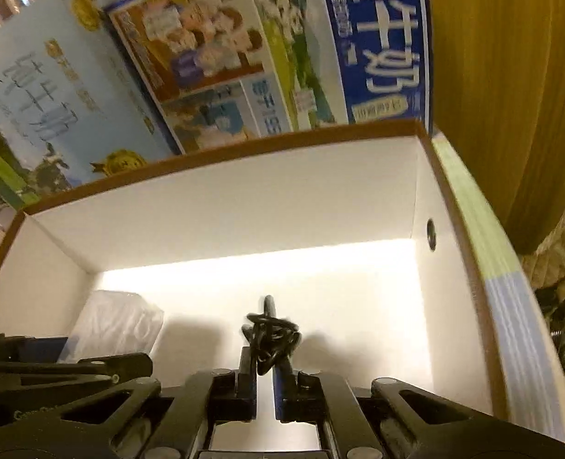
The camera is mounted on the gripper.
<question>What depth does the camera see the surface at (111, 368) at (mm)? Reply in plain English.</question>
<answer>Along the camera's viewing axis, the surface at (111, 368) is 145 millimeters out.</answer>
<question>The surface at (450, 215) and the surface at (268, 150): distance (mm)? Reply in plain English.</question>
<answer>distance from the surface at (450, 215) to the surface at (268, 150) is roughly 116 millimeters</answer>
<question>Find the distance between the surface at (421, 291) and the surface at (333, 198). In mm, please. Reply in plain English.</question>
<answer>The estimated distance from the surface at (333, 198) to the surface at (421, 291) is 97 millimeters.</answer>
